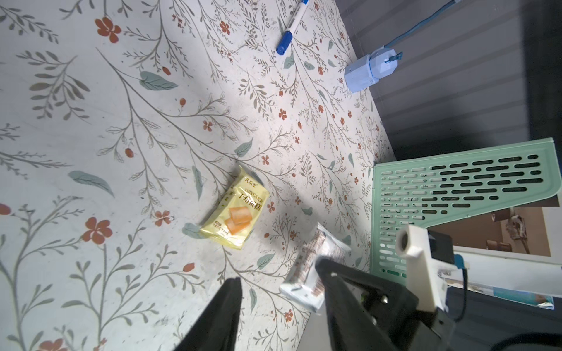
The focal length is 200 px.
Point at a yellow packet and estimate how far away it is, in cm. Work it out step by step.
Pixel: (229, 225)
Opposite edges: (221, 200), (255, 222)
Size in the image = √((255 − 221)² + (222 − 200)²) = 40 px
Physical size ≈ 4.5 cm
Distance from the camera = focal length × physical size / size in the image = 200 × 4.5 / 40 = 22.5 cm
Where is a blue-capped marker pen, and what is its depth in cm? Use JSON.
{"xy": [287, 37], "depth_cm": 31.3}
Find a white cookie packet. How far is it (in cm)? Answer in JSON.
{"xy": [301, 287], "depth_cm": 19.9}
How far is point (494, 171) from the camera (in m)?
0.339
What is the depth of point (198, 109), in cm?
22.1
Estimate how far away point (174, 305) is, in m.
0.189
